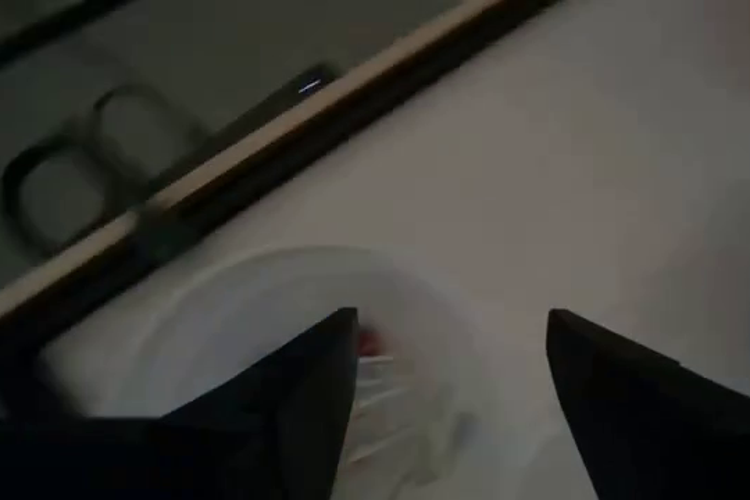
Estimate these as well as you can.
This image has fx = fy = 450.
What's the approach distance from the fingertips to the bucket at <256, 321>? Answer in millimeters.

In the gripper's forward direction, the gap from the tips to the bucket at <256, 321> measures 145 millimeters.

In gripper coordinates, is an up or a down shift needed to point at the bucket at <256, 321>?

In the gripper's frame, the vertical direction toward the bucket at <256, 321> is down.

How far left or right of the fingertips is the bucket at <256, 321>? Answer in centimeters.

The lateral shift required before the jaws line up with the bucket at <256, 321> is 10.9 centimeters left.

